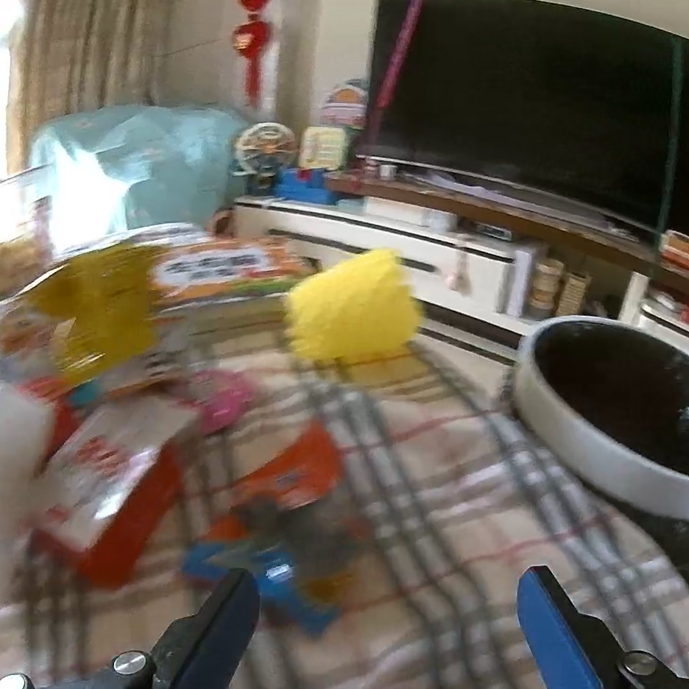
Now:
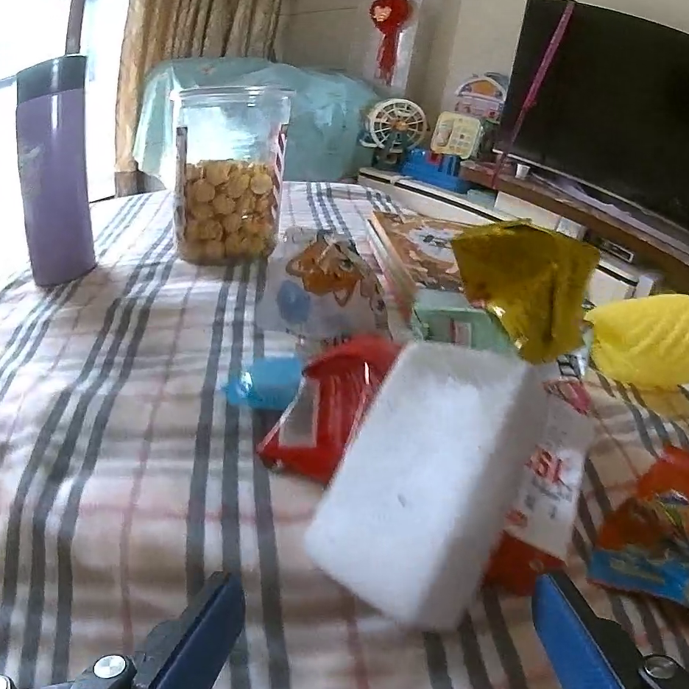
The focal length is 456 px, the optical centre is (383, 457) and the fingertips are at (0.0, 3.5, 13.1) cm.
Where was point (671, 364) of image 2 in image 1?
[355, 333]
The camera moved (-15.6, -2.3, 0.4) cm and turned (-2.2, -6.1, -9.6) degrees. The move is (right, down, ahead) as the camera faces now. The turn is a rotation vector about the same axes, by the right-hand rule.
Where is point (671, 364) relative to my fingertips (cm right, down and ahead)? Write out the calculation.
Same point in image 1: (355, 333)
Lens distortion: too large to triangulate
Estimated depth: about 23.9 cm
Right of the camera: about 18.0 cm
Down from the camera: about -5.8 cm
Offset = (right, down, depth) - fingertips = (18.0, -5.8, 23.9) - (0.0, 3.5, 13.1) = (18.0, -9.3, 10.8) cm
Would closing now pinch that exact spot? no
